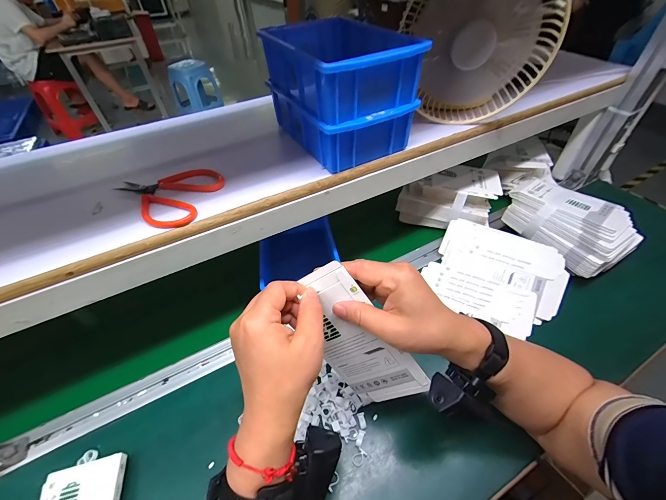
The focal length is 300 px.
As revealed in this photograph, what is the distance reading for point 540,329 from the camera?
464 mm

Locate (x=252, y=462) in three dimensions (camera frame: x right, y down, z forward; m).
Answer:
(-0.058, 0.153, 0.214)

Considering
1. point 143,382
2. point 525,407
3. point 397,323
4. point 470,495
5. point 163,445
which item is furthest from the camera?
point 143,382

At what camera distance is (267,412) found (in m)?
0.218

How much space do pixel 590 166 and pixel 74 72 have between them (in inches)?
109.35

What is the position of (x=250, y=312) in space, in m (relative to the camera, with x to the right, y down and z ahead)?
(-0.065, 0.049, 0.236)

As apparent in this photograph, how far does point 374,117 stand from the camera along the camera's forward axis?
33.4 centimetres

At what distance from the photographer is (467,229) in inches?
22.29

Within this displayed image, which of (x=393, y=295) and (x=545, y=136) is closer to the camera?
(x=393, y=295)

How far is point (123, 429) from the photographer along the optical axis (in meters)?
0.378

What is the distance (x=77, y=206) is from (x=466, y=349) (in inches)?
27.33

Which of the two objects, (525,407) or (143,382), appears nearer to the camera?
(525,407)

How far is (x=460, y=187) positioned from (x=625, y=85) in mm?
365

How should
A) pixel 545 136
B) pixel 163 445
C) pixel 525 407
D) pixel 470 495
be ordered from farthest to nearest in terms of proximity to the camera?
pixel 545 136
pixel 163 445
pixel 470 495
pixel 525 407

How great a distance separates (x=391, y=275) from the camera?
255 millimetres

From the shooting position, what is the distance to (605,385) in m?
0.318

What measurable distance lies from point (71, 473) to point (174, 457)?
0.340ft

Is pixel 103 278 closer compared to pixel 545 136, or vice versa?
pixel 103 278

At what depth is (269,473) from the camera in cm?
21.3

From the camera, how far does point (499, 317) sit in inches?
18.00

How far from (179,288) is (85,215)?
0.263 meters

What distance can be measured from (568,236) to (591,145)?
315mm

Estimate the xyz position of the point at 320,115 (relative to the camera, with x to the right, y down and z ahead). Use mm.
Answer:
(-14, -148, 329)
